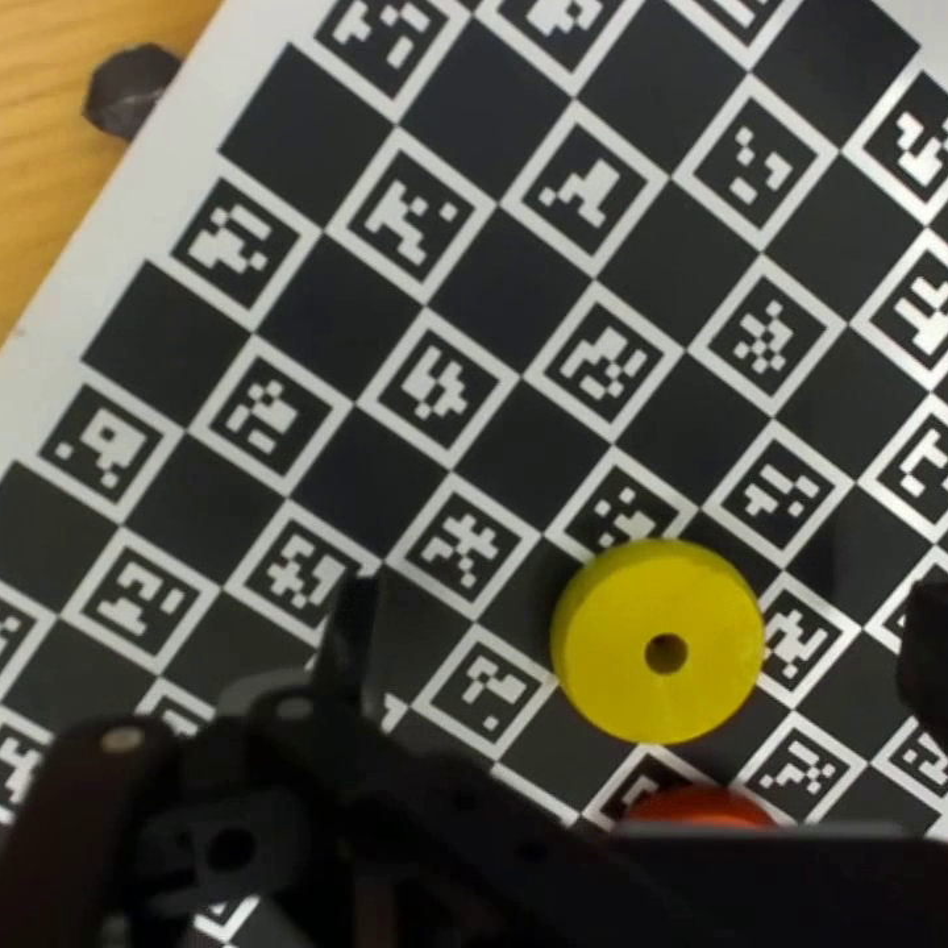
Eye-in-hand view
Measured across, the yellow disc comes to 3.6 cm.
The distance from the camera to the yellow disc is 17.3 cm.
